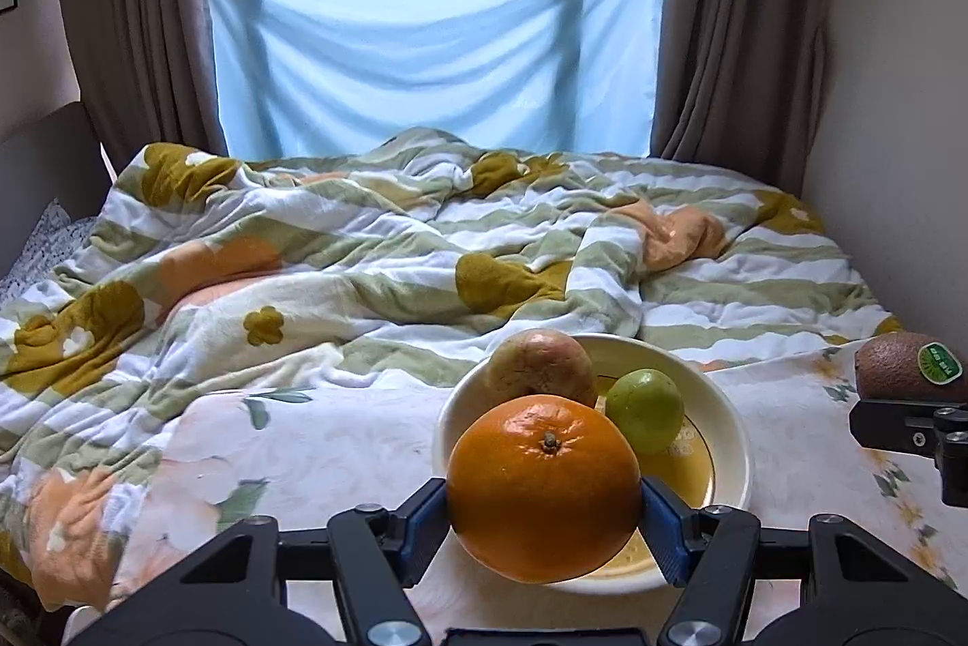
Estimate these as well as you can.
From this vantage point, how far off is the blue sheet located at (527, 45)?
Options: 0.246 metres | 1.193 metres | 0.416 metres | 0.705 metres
1.193 metres
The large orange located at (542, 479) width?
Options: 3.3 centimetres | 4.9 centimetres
4.9 centimetres
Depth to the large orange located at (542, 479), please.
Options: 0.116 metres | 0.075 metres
0.116 metres
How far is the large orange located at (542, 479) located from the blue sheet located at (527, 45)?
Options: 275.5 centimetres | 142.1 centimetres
142.1 centimetres
